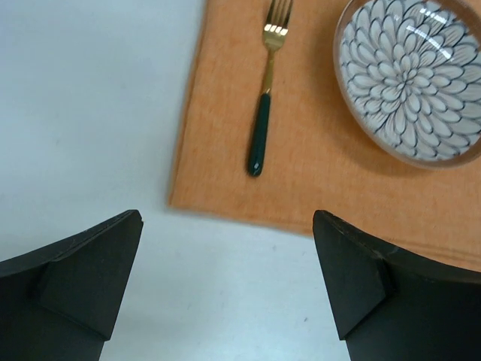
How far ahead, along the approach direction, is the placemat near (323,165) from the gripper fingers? 0.116 metres.
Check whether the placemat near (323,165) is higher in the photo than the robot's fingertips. Yes.
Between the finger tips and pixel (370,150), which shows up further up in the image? In the image, pixel (370,150) appears further up.
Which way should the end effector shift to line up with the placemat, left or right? Hmm, right.
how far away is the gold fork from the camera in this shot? 0.295 metres or so.
